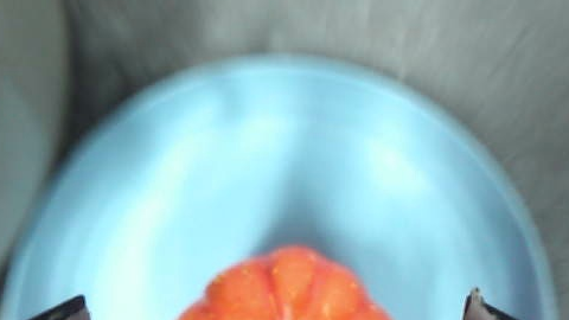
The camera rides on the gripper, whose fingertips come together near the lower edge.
left or right from the fingertips to the plate located at (x=241, y=158) = left
TCP to the plate located at (x=241, y=158) along tool axis (inches) = 4
